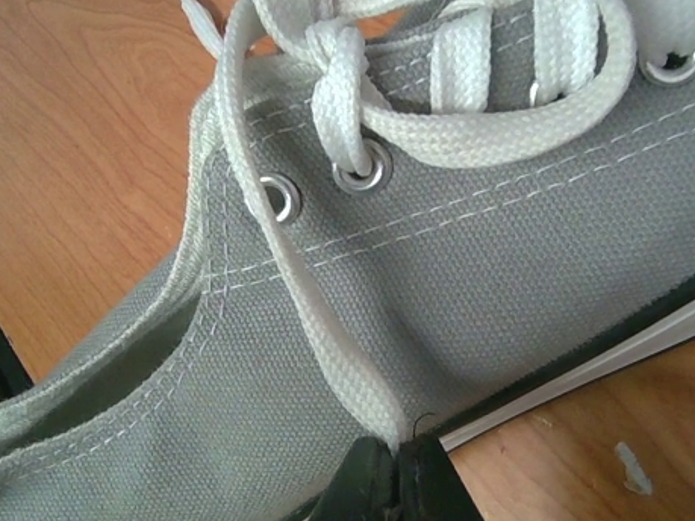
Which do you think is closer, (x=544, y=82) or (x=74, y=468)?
(x=544, y=82)

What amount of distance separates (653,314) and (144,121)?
0.201 meters

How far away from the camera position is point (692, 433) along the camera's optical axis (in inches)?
4.23

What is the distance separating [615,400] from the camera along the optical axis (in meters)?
0.117

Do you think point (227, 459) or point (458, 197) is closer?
point (458, 197)

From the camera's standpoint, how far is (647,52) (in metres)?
0.081

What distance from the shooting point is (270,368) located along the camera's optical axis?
10.7 cm

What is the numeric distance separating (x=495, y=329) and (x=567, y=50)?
0.143 feet

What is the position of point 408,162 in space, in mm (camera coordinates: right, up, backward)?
(9, 15, -91)

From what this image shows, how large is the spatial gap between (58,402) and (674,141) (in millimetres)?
119

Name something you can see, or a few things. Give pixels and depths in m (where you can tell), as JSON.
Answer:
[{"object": "white lace", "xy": [342, 364]}, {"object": "loose knot", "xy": [335, 53], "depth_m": 0.085}]

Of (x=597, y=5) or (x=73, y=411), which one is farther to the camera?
(x=73, y=411)

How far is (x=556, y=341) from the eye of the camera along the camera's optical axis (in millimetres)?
95

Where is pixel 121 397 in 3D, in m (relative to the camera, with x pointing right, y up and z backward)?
(-0.045, -0.027, -0.121)

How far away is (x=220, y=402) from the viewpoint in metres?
0.109

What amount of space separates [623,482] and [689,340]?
0.031 meters

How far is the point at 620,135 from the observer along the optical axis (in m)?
0.086

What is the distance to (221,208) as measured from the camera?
0.334 ft
